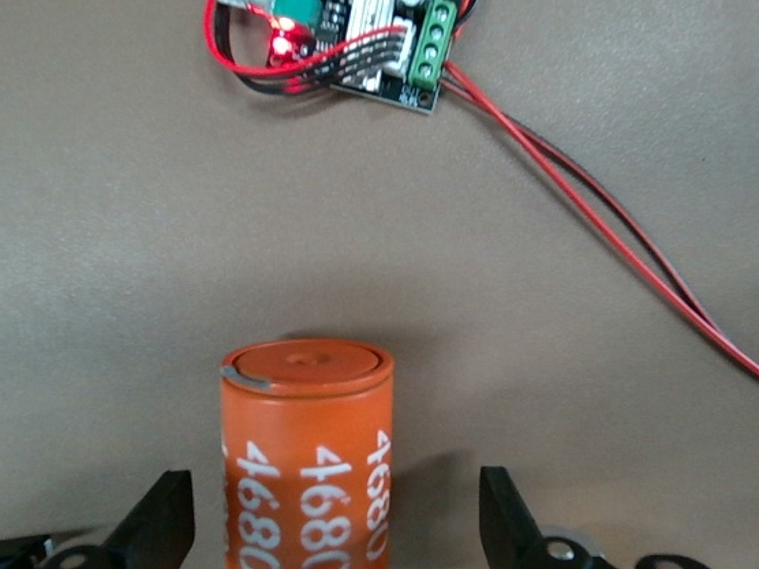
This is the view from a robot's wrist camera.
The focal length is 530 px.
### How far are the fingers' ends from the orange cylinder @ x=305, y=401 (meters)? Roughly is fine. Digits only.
0.06

